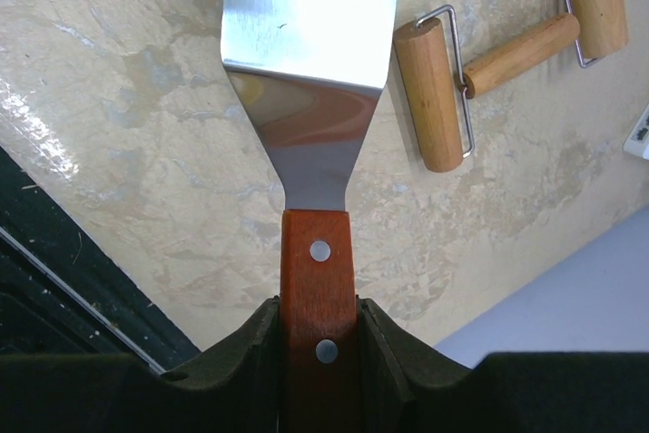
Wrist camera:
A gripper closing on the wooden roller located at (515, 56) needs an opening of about 2.3 centimetres.
